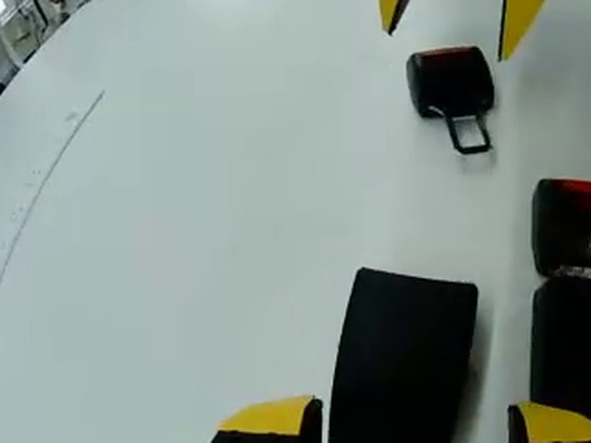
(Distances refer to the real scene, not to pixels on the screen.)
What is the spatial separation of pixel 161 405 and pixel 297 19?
33.0cm

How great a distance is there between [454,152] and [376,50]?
0.121 m

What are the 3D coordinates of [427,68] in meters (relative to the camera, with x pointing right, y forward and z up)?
(0.076, 0.212, 0.093)

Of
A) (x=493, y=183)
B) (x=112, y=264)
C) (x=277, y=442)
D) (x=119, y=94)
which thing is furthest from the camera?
(x=119, y=94)

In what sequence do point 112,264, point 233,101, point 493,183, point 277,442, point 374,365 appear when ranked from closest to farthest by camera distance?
point 277,442
point 374,365
point 493,183
point 112,264
point 233,101

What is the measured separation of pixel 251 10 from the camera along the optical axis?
376 millimetres

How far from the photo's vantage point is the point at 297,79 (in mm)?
283

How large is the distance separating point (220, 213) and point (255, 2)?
0.278 meters

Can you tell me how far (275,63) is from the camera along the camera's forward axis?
0.303 metres

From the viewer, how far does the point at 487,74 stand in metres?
0.205

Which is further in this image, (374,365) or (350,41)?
(350,41)

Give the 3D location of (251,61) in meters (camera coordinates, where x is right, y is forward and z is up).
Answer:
(-0.044, 0.317, 0.136)

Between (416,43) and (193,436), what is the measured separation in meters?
0.302

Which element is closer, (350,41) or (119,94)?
(350,41)

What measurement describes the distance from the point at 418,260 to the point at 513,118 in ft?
0.377

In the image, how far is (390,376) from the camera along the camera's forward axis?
133 mm

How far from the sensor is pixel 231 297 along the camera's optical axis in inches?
8.09

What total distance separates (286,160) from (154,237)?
100 mm

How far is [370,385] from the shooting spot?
0.440ft

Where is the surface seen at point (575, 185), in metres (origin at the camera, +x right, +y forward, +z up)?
(0.127, 0.144, 0.017)

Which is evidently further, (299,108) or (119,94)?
(119,94)

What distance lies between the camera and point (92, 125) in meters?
0.356

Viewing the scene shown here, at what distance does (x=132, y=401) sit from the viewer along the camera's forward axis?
0.193 metres
